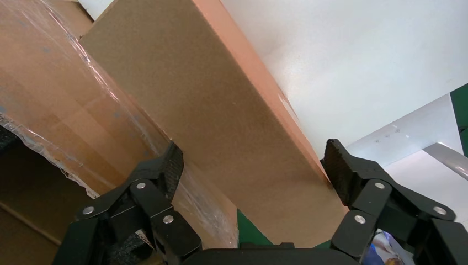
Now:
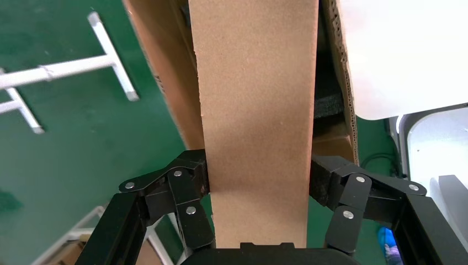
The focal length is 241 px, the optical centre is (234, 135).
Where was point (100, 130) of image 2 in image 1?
out of view
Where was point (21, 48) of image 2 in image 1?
out of view
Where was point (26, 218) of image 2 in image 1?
out of view
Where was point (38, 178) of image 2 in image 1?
out of view
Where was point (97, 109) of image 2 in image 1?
out of view
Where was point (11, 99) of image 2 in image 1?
out of view
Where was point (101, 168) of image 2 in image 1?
out of view
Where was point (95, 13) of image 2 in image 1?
out of view
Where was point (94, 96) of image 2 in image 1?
out of view
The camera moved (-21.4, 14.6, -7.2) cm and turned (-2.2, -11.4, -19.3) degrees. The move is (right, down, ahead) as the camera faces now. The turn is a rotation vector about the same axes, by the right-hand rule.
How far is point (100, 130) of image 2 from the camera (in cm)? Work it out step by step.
Same point in image 1: out of view, so can't triangulate
Depth ≈ 170.4 cm
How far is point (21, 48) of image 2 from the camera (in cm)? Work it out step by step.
Same point in image 1: out of view, so can't triangulate
Depth ≈ 154.2 cm
